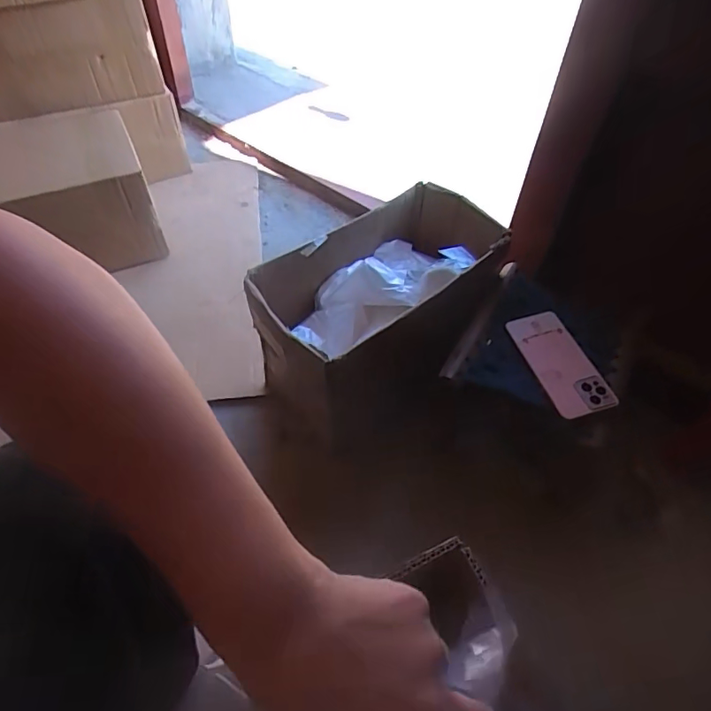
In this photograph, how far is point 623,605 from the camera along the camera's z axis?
0.705 m

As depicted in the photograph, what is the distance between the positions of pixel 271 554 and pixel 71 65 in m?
1.026

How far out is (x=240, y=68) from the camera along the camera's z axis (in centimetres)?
148.4

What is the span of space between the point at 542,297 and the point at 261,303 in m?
0.436

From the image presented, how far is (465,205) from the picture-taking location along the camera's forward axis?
76.7 cm

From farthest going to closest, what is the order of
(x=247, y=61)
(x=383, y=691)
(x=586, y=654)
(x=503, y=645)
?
(x=247, y=61) > (x=586, y=654) > (x=503, y=645) > (x=383, y=691)

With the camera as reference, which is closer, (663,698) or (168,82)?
(663,698)

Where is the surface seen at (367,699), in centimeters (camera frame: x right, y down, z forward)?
(0.5, 14.1, 21.0)

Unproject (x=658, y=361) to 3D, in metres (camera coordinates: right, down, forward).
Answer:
(0.463, 0.009, 0.783)

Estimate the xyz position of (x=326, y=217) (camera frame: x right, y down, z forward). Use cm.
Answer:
(-6.4, -30.6, 113.3)

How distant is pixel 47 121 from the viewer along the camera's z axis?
3.180 ft

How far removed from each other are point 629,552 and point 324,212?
2.838ft

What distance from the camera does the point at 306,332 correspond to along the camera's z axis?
2.413 feet

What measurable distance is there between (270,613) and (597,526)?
65.4cm

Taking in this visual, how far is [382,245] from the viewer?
805 millimetres

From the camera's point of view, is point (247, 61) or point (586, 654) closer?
point (586, 654)

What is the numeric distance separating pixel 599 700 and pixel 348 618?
2.174 feet

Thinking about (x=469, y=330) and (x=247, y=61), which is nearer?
(x=469, y=330)

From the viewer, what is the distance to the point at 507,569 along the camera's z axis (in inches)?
30.06

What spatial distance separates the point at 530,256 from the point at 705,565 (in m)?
0.486

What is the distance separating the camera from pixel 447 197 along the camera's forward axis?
773 mm

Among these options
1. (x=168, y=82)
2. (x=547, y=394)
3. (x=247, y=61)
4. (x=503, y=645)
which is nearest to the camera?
(x=503, y=645)

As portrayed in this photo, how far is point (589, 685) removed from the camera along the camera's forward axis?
693 millimetres
